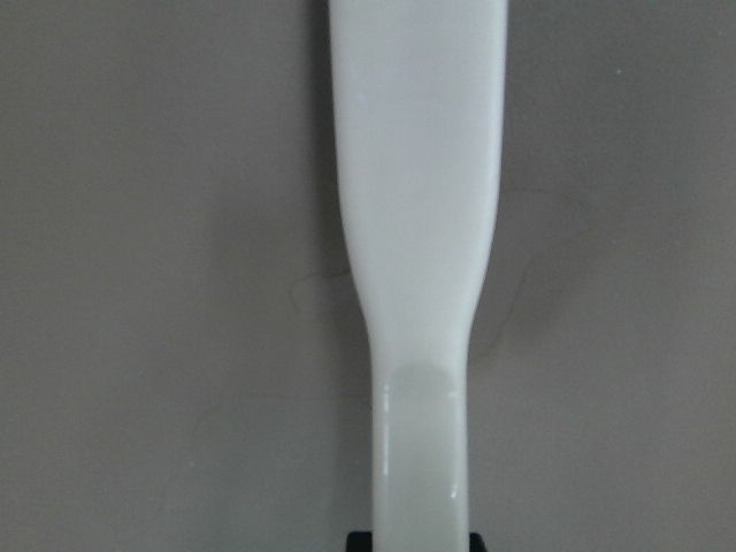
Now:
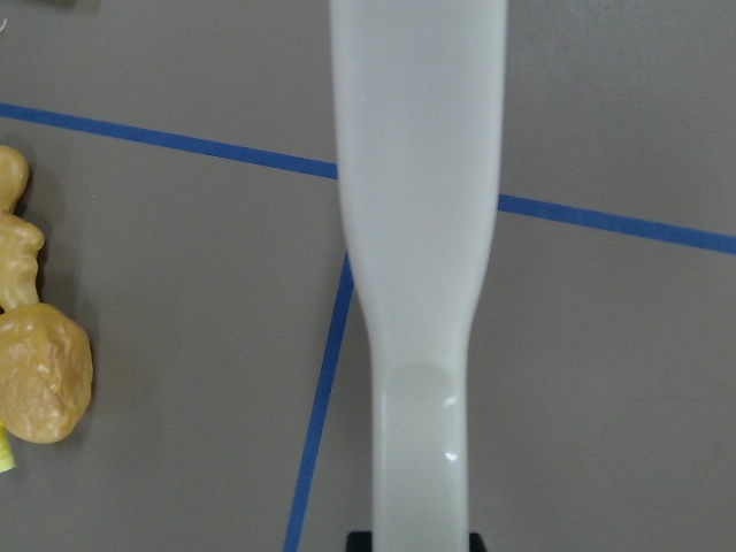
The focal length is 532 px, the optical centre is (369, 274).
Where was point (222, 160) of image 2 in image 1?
out of view
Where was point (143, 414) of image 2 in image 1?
out of view
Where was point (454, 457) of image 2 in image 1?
moved
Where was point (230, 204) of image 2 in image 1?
out of view
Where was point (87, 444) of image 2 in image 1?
out of view
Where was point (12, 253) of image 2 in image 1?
out of view
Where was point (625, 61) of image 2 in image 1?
out of view
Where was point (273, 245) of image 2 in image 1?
out of view
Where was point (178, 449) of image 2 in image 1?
out of view
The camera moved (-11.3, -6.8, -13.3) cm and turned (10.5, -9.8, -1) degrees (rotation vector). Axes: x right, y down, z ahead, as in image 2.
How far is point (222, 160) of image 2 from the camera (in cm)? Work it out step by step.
Match in image 1: out of view, so can't triangulate
Depth by eye ≈ 36.5 cm
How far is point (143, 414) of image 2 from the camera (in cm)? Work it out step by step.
Match in image 1: out of view, so can't triangulate
Depth by eye ≈ 38.2 cm
